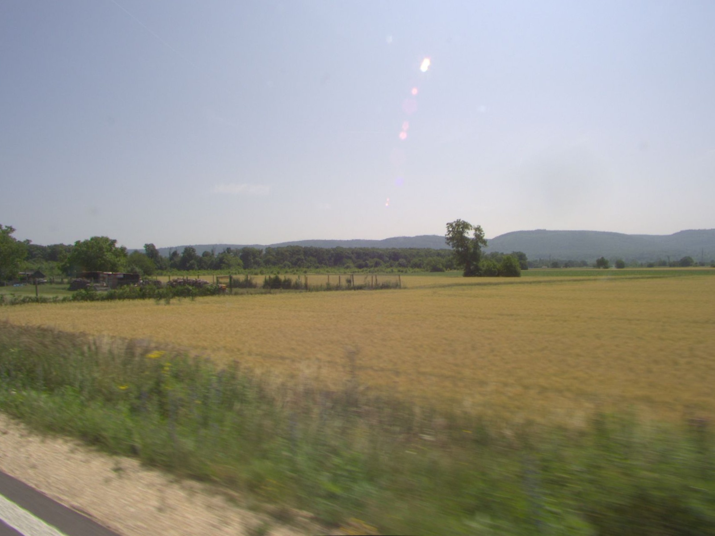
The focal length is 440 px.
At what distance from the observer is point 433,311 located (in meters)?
22.2

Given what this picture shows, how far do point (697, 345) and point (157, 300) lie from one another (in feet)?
103

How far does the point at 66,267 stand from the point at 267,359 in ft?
244

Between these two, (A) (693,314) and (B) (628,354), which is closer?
(B) (628,354)

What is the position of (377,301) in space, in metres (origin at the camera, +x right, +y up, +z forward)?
(1.30, -2.09, 27.89)

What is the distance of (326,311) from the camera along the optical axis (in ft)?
74.7

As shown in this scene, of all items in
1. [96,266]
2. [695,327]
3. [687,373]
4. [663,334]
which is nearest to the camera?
[687,373]

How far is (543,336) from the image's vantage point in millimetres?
13078

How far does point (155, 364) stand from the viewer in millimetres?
5767

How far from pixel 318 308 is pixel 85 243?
61.5 meters

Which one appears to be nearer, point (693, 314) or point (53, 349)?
point (53, 349)

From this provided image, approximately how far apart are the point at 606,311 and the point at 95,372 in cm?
1983

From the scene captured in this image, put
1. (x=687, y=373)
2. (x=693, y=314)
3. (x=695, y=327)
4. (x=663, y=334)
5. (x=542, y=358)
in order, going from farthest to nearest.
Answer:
(x=693, y=314)
(x=695, y=327)
(x=663, y=334)
(x=542, y=358)
(x=687, y=373)

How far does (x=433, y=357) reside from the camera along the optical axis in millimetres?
9926

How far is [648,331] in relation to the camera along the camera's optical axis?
13547 millimetres

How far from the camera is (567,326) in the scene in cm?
1499

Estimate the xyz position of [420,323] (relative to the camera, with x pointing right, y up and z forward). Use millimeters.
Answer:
(2416, -2055, 16693)

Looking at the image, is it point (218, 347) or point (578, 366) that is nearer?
point (578, 366)

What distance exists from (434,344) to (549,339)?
3764mm

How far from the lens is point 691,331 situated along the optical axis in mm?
13464

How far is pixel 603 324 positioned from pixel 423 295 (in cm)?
1732

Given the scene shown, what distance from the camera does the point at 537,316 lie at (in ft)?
60.7

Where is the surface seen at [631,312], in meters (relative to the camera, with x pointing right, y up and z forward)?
(12.03, -1.91, 19.06)
